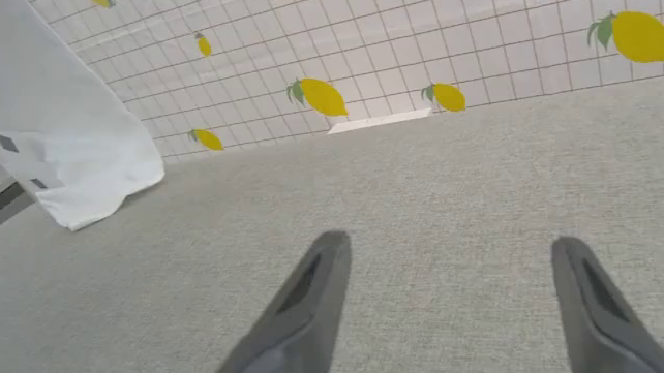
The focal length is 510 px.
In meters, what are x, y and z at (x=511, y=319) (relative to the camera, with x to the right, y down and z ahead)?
(0.069, 0.052, 0.189)

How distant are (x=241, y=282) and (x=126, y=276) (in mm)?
101

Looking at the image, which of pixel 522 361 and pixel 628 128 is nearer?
pixel 522 361

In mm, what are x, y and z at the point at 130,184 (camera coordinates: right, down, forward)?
(-170, -2, 482)

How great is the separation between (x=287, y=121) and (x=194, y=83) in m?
0.214

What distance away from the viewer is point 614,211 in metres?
0.211

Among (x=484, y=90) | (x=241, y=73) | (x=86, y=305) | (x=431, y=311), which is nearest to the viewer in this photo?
(x=431, y=311)

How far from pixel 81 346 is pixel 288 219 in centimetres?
12.9

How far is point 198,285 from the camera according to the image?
304 mm

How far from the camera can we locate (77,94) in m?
0.436

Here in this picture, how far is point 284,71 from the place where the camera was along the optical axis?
1050mm

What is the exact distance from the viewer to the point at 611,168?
238 mm

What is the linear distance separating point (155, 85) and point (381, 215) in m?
1.040

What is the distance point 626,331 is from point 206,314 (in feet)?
0.772

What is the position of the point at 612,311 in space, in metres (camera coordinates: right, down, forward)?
(0.047, 0.021, 0.078)

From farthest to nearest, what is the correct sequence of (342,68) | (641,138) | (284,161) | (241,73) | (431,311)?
1. (241,73)
2. (342,68)
3. (284,161)
4. (641,138)
5. (431,311)

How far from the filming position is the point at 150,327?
29.0 centimetres

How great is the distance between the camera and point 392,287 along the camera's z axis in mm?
231

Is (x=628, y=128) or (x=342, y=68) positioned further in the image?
(x=342, y=68)

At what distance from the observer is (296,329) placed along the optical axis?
81 millimetres

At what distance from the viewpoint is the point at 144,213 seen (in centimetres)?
43.8

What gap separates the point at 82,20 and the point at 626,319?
1.295 metres

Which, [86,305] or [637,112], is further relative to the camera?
[86,305]
